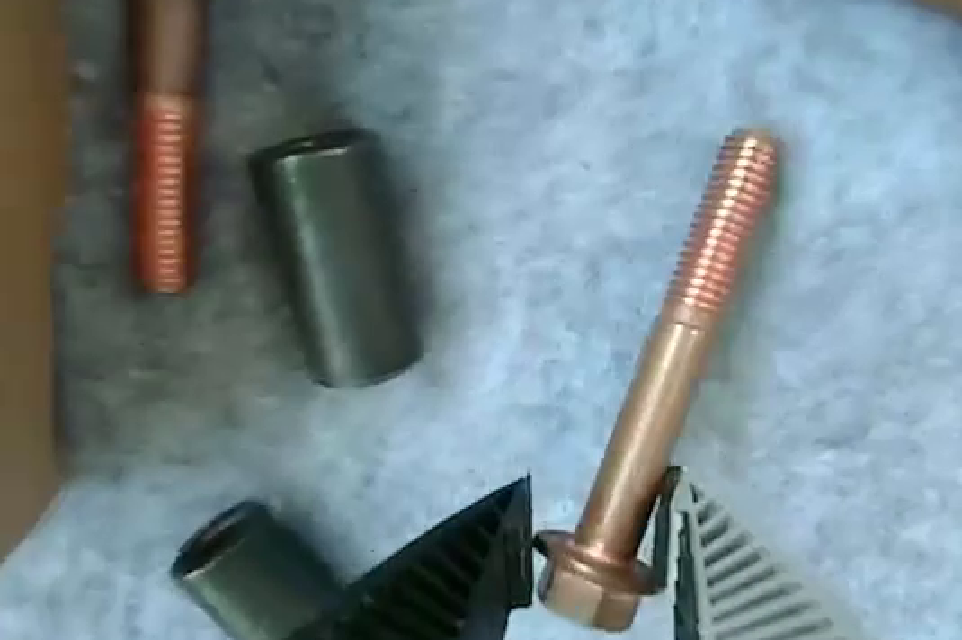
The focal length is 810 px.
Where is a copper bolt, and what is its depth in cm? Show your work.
Position in the image: (682, 333)
Edge pixels: (578, 620), (723, 142)
Size in the image = sqrt((723 - 578)**2 + (620 - 142)**2) = 500 px
Real size ~ 7.3 cm
Depth = focal length * real size / size in the image = 810 * 7.3 / 500 = 11.8 cm
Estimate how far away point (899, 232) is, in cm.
12.7
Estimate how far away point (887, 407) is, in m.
0.141
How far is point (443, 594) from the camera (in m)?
0.100
